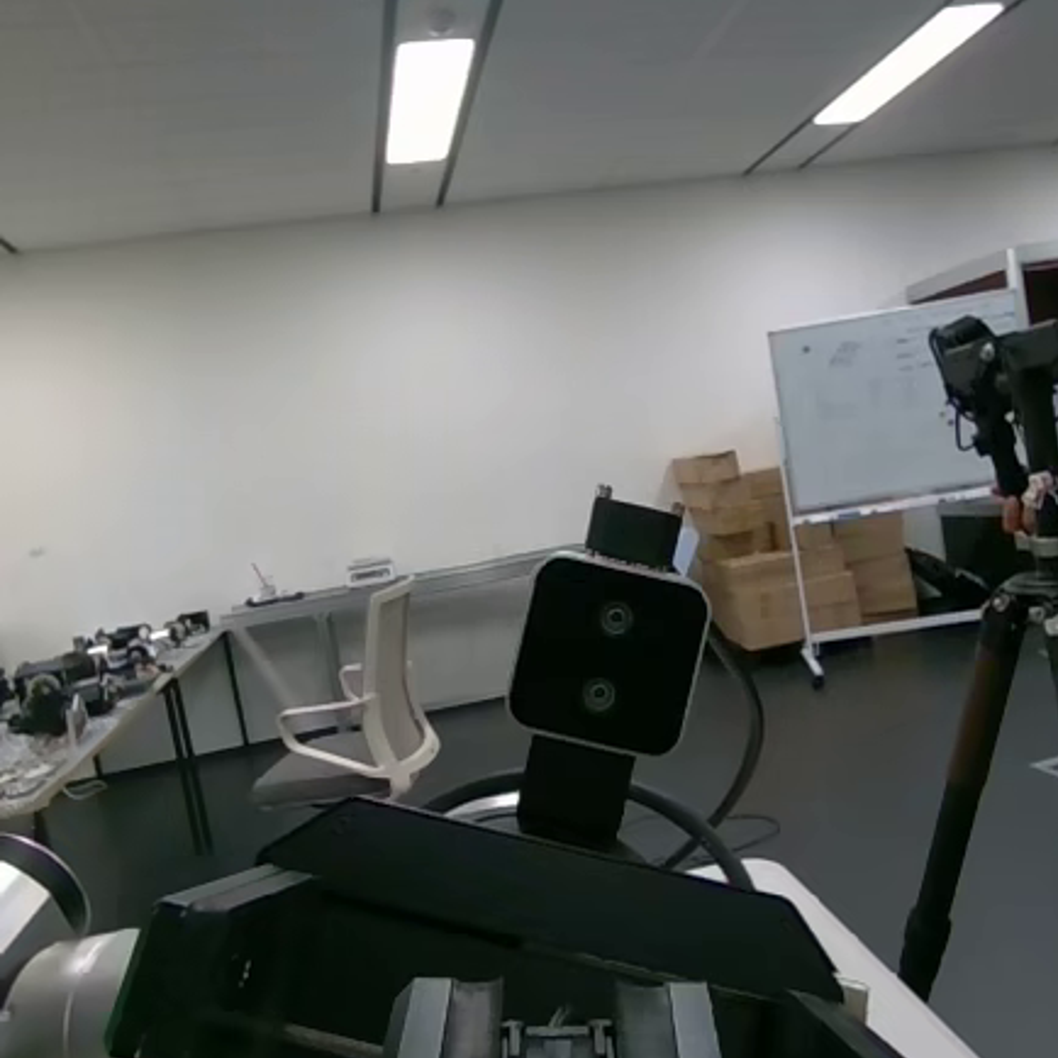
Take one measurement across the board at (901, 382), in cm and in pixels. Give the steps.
True size ≈ 91.6 cm
Edge pixels: (892, 311), (918, 496)
Apparent size = √((918 − 892)² + (496 − 311)²) = 187 px
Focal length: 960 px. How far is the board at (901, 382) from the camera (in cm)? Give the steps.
Depth = focal length × true size / apparent size = 960 × 91.6 / 187 = 470.2 cm
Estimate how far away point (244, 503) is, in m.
4.75
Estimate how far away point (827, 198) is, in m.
5.33
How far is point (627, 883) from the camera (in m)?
0.19
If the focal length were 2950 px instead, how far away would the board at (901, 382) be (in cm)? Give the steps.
Depth = focal length × true size / apparent size = 2950 × 91.6 / 187 = 1445.0 cm
